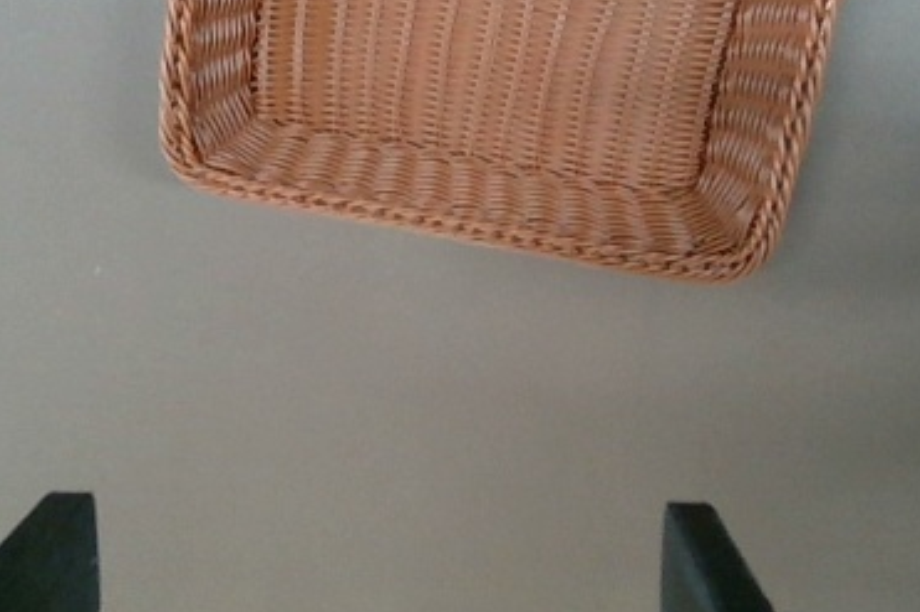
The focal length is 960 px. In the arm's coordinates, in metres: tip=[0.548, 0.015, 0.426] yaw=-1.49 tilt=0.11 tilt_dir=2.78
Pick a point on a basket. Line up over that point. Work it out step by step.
Basket: pixel (199, 33)
Going straight down, the gripper lands at: (457, 164)
Offset right in the picture ≈ -0.138 m
Offset up in the picture ≈ 0.081 m
Picture right, in the arm's axes = (cos(yaw), sin(yaw)) = (cos(-1.49), sin(-1.49)) = (0.081, -0.997)
Picture up, in the arm's axes = (-sin(yaw), cos(yaw)) = (0.997, 0.081)
Move = offset right × picture right + offset up × picture up = -0.138 × (0.081, -0.997) + 0.081 × (0.997, 0.081) = (0.070, 0.144) m
Goal = tip + move = (0.548, 0.015) + (0.070, 0.144) = (0.618, 0.159) m
Distance to move = √(0.070² + 0.144²) = 0.160 m
Lined up to begin with (within 0.02 m)? 0.160 ≥ 0.02, so no
